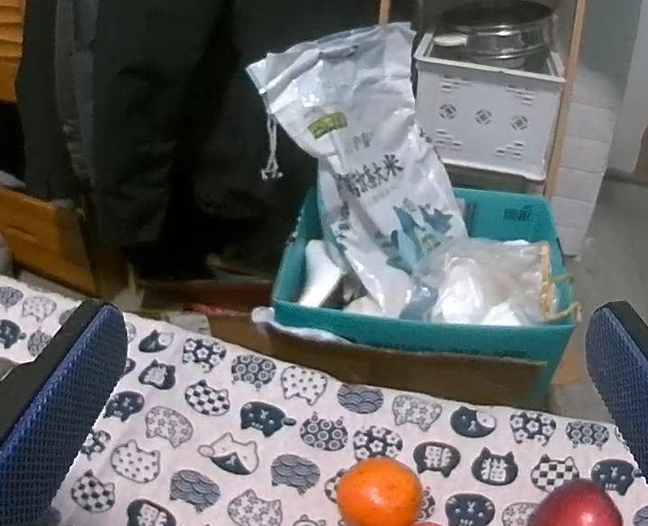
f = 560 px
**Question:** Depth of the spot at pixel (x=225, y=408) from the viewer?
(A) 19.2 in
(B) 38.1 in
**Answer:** (A) 19.2 in

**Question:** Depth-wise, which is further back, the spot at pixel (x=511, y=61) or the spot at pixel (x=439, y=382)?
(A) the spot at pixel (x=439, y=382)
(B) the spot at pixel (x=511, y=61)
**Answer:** (B) the spot at pixel (x=511, y=61)

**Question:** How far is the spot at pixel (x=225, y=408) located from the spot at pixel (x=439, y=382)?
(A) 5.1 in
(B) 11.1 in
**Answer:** (B) 11.1 in

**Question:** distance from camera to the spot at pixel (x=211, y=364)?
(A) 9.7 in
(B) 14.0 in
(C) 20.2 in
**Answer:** (C) 20.2 in

